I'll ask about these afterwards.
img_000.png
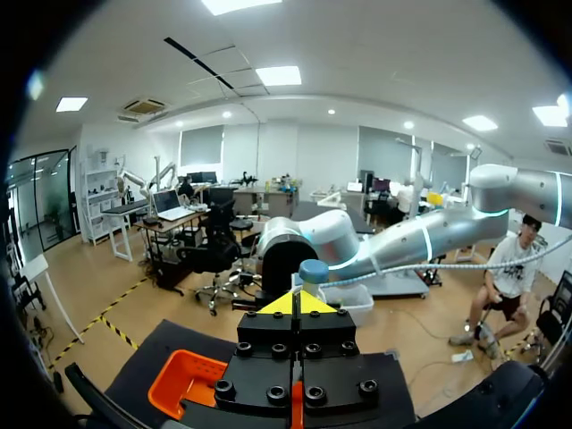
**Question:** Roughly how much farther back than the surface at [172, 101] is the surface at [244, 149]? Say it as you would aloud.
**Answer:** Seven feet.

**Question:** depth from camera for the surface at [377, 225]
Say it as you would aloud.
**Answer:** Fourteen feet.

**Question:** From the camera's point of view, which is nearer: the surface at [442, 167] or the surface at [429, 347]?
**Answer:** The surface at [429, 347].

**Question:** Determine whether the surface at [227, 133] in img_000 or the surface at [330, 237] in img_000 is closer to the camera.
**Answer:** The surface at [330, 237] in img_000.

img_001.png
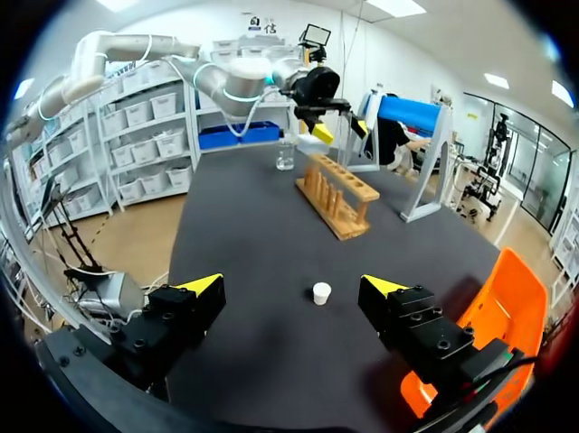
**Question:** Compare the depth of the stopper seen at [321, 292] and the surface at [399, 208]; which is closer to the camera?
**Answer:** The stopper seen at [321, 292].

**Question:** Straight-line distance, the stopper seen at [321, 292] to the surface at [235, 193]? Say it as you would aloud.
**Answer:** One foot.

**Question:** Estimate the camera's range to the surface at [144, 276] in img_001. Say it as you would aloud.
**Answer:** Three feet.

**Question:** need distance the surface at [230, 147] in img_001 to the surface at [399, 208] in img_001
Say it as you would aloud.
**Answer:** Six feet.

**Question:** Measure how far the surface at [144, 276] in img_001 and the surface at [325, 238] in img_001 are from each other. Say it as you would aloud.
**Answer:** Five feet.

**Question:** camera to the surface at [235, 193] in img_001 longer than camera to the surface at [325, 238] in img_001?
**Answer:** Yes.

